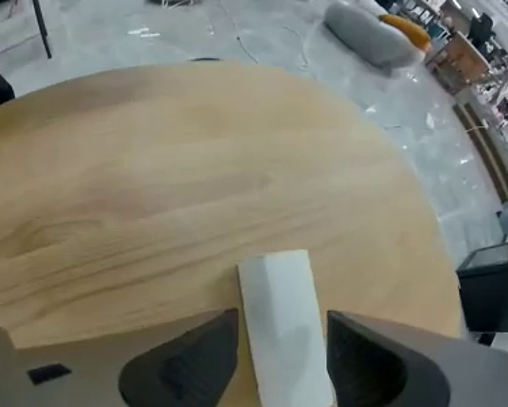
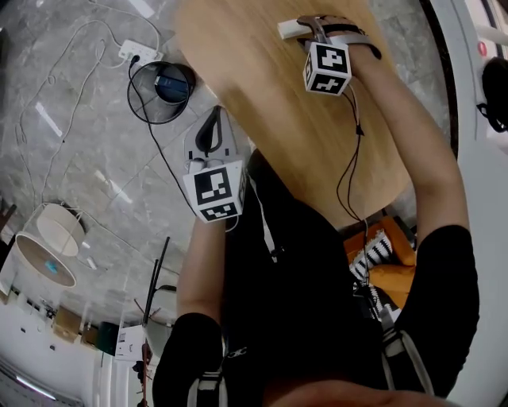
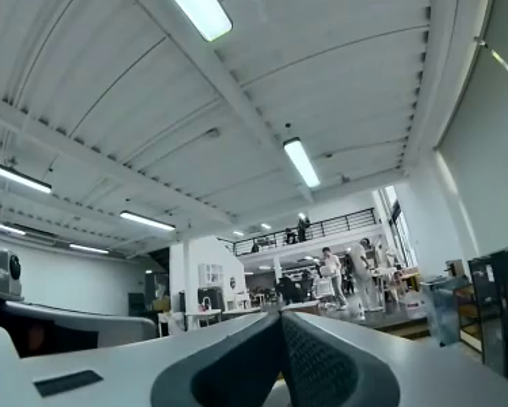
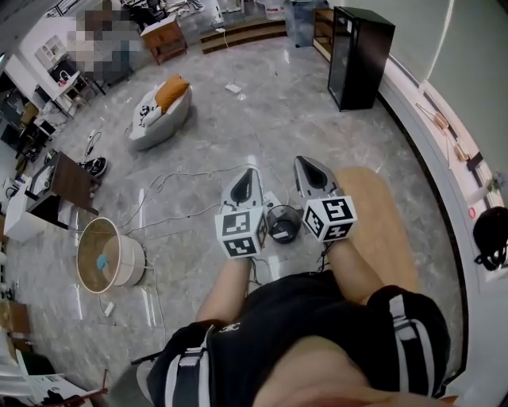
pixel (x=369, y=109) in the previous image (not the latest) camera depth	2.03 m.
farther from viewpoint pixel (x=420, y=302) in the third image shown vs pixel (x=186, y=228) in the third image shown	Pixel (x=186, y=228) in the third image shown.
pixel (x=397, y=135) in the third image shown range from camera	2.44 m.
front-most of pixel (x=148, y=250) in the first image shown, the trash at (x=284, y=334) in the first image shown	The trash at (x=284, y=334) in the first image shown.
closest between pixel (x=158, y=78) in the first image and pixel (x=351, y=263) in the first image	Pixel (x=351, y=263) in the first image.
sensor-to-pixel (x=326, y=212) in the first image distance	0.17 m.
